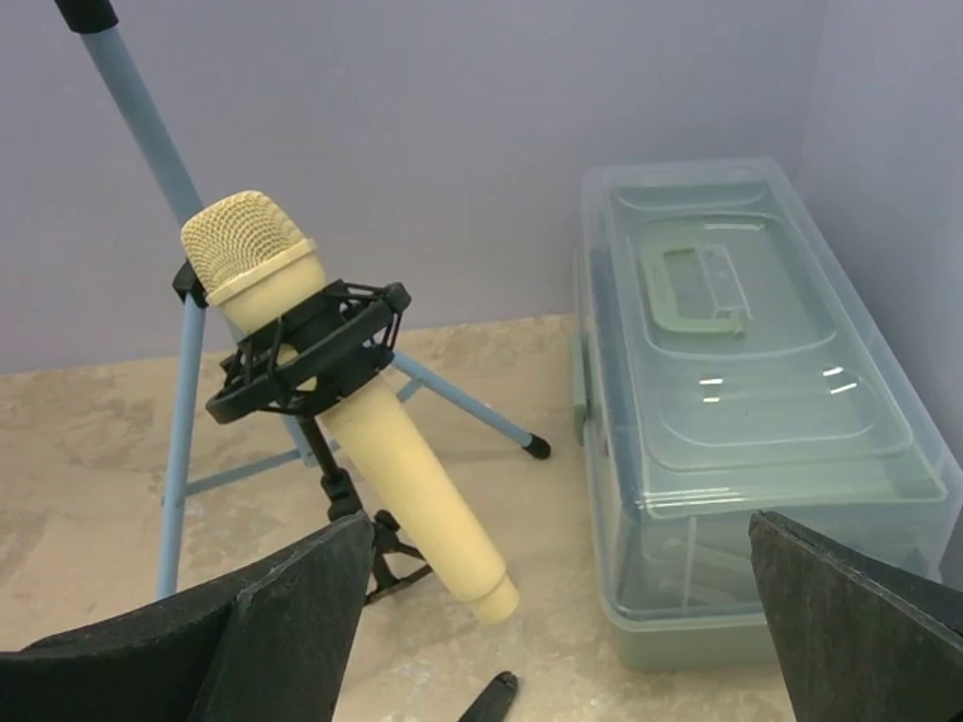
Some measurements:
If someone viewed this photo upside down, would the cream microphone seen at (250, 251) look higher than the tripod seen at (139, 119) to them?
Yes
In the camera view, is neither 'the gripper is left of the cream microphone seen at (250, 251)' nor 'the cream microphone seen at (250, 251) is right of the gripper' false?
No
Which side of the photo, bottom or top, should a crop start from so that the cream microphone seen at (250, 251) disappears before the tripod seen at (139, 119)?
Bottom
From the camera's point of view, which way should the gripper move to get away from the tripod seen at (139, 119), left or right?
Right
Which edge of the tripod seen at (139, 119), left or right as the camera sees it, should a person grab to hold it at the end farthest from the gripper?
Left
